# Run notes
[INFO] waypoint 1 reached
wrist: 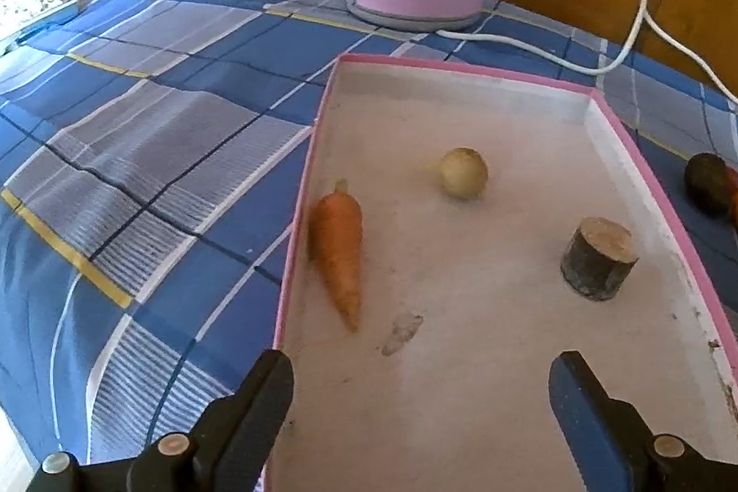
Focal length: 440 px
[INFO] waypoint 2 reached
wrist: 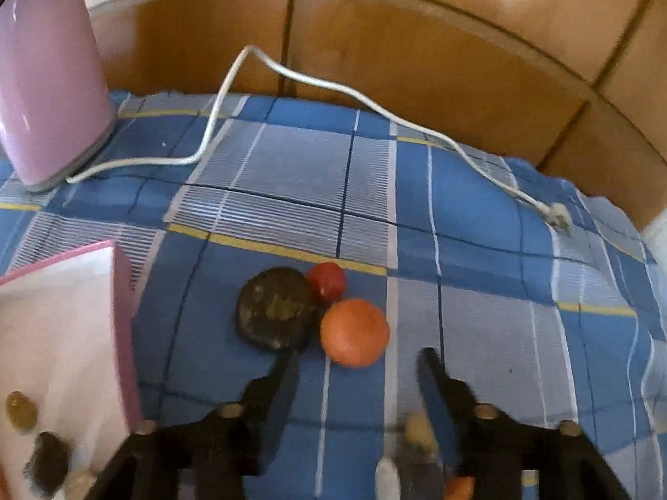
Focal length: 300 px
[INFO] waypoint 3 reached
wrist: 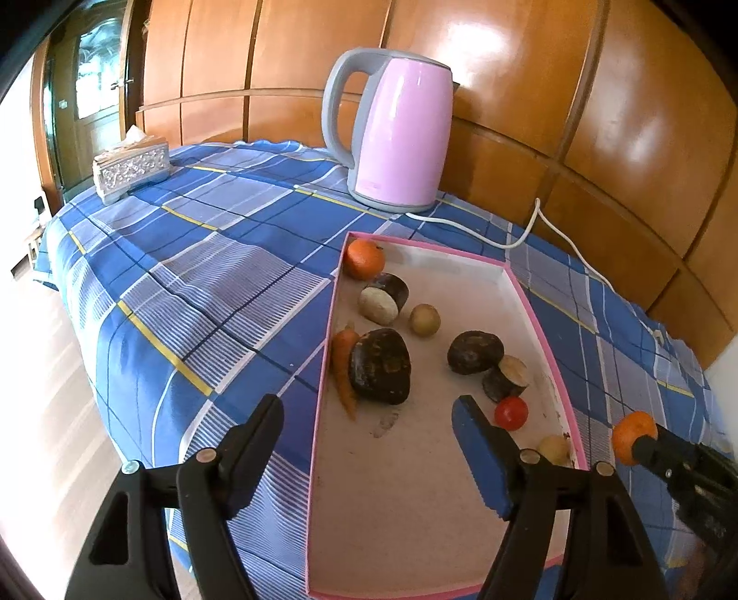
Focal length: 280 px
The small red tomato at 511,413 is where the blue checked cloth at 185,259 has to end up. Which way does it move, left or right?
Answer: right
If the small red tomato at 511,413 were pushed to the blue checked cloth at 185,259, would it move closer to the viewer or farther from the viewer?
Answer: farther
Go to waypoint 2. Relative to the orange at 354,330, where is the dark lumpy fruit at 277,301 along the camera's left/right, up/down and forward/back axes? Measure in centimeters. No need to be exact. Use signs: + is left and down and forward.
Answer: [+4, -1, +0]
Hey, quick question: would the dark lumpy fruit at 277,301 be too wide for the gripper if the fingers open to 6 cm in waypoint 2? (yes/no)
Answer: no
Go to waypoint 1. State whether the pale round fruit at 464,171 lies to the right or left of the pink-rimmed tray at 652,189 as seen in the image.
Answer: left
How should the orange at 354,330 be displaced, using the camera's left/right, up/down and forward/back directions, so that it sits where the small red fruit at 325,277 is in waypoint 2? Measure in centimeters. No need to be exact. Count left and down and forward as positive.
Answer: [+2, -3, +2]
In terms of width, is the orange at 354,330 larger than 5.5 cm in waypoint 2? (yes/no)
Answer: no
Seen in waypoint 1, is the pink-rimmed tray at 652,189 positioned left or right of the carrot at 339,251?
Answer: right
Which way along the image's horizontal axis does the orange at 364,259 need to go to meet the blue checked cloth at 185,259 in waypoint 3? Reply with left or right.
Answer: left
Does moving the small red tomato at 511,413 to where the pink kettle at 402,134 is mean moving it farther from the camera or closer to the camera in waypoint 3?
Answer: farther
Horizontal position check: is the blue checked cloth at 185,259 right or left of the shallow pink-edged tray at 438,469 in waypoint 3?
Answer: left
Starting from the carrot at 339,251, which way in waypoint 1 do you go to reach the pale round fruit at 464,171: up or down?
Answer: up
